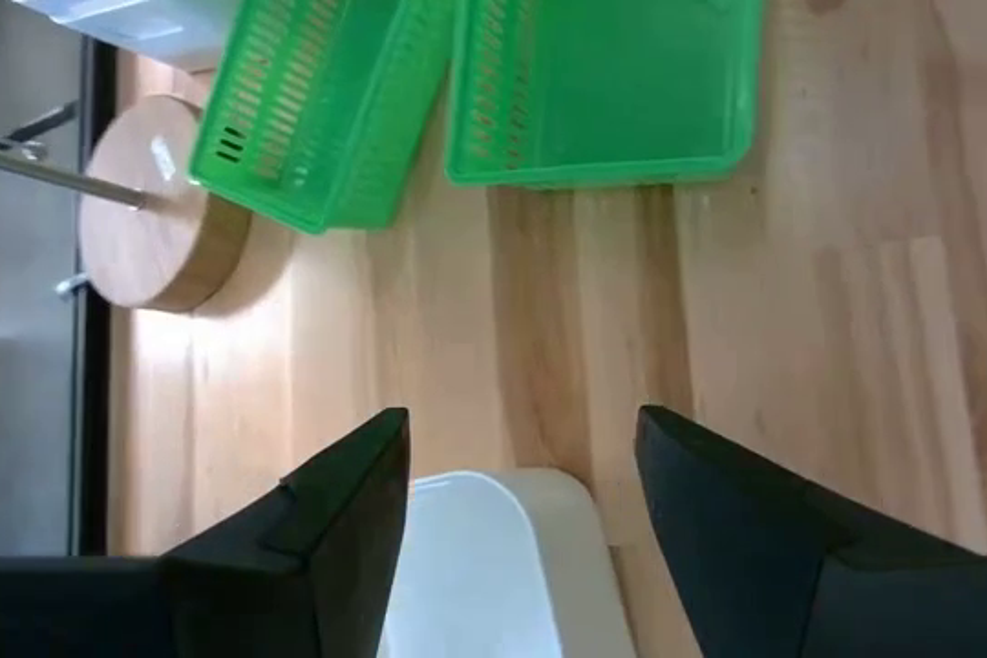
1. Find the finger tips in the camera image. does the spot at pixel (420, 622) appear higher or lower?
lower
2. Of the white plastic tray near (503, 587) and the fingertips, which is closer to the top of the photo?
the fingertips
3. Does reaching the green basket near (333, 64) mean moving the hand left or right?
left
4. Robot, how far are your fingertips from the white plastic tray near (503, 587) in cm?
19.4
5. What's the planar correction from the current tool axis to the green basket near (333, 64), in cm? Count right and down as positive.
[-9.8, -8.6]
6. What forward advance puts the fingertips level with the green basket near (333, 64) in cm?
29.0
